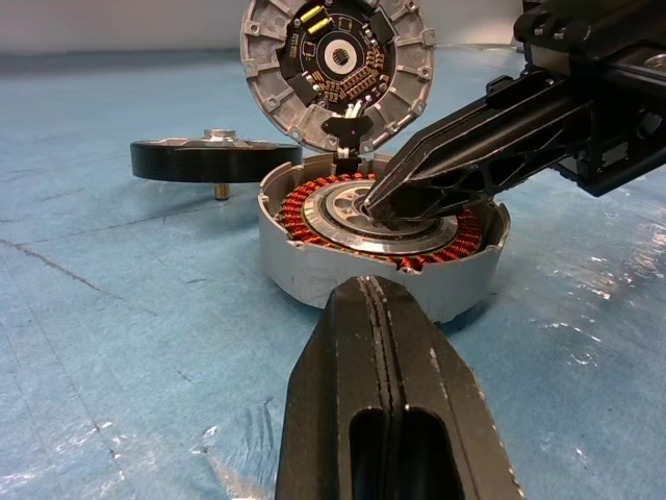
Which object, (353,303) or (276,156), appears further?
(276,156)

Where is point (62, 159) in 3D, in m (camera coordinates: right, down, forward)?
(-0.167, -0.056, 0.250)

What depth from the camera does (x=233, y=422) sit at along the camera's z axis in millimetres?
112

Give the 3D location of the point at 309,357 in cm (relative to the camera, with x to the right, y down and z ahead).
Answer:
(-0.4, 1.8, 7.1)

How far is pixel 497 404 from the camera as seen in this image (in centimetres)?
12.7

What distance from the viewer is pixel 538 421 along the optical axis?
0.402ft

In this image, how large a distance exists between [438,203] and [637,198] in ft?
0.68

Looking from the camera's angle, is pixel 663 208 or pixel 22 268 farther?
pixel 663 208

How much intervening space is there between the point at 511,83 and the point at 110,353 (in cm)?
16.1

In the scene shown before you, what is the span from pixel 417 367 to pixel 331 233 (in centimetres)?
8.5

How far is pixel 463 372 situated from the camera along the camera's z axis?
0.216ft

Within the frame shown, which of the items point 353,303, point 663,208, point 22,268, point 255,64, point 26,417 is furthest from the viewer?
point 663,208

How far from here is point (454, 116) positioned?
14.5 centimetres

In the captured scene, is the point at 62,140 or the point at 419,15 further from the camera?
the point at 62,140

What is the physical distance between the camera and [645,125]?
13.2cm

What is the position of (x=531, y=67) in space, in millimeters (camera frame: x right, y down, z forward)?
(69, -64, 141)

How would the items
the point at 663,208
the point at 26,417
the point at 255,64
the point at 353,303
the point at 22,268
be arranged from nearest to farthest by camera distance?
the point at 353,303
the point at 26,417
the point at 22,268
the point at 255,64
the point at 663,208

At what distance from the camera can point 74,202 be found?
20.7 cm

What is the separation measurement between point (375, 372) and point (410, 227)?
0.09 m

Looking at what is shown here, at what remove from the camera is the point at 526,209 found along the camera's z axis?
242 millimetres

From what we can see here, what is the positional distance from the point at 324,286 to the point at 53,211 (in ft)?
0.49

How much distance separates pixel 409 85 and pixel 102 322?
16.7cm

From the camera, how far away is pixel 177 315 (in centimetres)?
14.5
